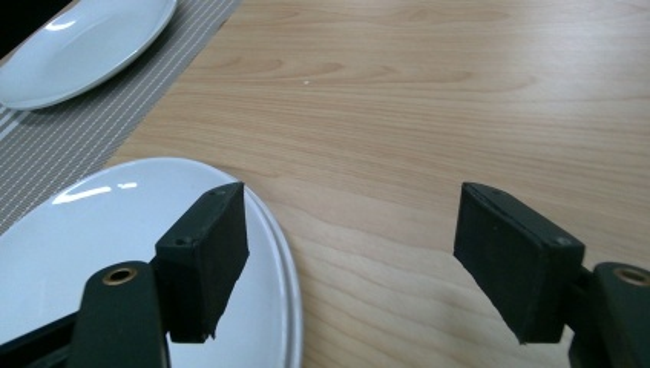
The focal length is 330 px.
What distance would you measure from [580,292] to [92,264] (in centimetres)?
21.3

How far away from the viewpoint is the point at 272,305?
0.130 meters

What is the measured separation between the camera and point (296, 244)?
16.5 cm

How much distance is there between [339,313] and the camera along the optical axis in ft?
0.466

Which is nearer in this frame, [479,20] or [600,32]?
[600,32]

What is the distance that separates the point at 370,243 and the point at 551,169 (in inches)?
3.49

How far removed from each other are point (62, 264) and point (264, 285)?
5.10 inches

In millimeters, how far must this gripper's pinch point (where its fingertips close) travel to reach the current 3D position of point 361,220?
52

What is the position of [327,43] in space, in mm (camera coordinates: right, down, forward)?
(2, -105, 250)

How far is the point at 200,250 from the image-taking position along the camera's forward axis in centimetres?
6.7

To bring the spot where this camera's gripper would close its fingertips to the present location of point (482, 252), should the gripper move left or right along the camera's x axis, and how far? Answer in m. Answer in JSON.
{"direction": "right", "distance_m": 0.032}

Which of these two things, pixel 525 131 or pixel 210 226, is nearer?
pixel 210 226

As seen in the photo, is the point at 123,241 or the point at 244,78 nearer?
the point at 123,241

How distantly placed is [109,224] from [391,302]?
159 mm

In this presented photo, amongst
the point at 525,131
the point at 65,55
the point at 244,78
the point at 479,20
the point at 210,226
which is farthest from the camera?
the point at 65,55

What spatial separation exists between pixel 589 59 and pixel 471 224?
0.508 ft

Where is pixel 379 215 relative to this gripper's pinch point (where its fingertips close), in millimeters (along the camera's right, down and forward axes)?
(18, 9, 49)

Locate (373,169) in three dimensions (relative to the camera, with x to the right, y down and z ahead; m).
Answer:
(0.026, -0.008, 0.177)

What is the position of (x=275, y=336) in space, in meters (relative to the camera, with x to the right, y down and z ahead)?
(-0.018, 0.057, 0.123)

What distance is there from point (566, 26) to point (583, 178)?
0.107 metres

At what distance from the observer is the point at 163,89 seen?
0.276 m

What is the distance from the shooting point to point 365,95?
0.208m

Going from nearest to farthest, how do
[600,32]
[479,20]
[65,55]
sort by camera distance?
[600,32], [479,20], [65,55]

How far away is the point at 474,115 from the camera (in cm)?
17.8

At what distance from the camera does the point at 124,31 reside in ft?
1.192

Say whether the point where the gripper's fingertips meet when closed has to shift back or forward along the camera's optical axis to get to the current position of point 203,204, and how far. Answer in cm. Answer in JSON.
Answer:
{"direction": "back", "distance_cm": 2.9}

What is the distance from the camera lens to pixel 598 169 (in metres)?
0.144
